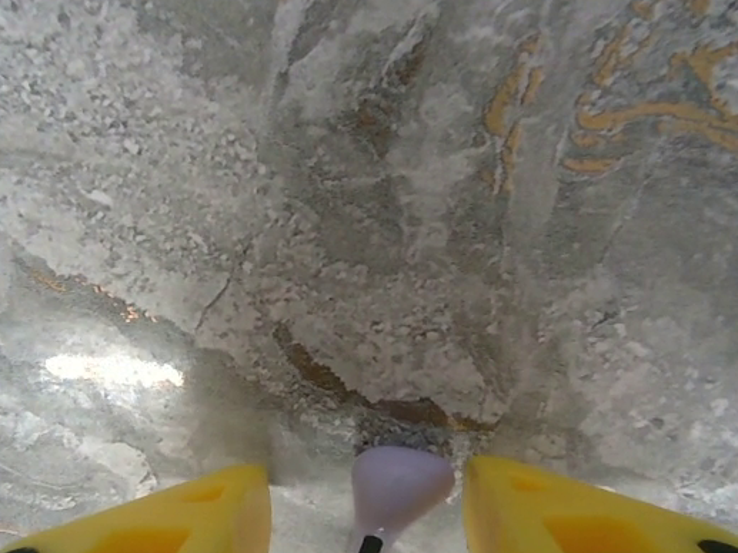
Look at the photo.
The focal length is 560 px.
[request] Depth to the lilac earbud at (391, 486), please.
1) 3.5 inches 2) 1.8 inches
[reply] 1
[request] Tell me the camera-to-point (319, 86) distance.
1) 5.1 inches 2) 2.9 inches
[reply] 2
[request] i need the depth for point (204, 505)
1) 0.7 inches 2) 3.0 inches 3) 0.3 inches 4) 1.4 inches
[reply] 2
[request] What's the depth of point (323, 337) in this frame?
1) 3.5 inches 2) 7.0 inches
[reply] 1
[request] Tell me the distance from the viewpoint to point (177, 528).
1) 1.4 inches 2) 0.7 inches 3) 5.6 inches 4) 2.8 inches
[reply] 4
